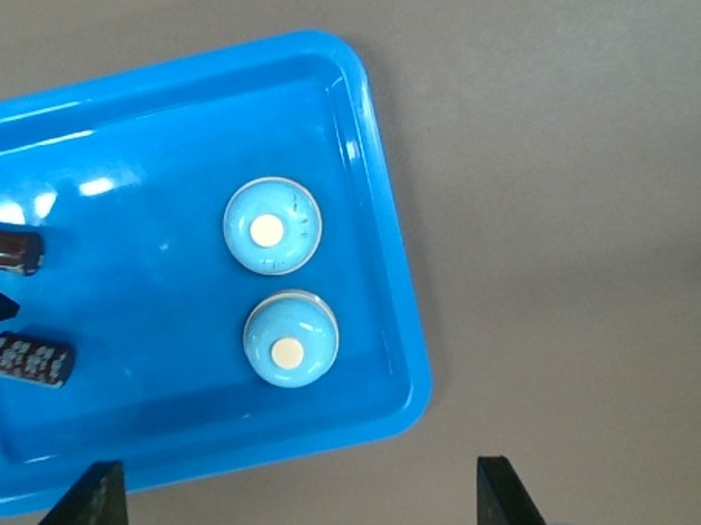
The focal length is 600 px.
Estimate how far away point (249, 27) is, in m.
0.390
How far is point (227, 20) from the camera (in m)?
0.389
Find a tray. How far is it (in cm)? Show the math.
Position in the image: (125, 164)
Edges: (97, 81), (189, 477)
Apparent size = √((189 - 97)² + (477 - 81)²) = 407 px
Real size ≈ 26.2 cm
Distance from the camera = focal length · real size / apparent size = 600 · 26.2 / 407 = 38.6 cm
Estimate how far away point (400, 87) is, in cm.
39.4
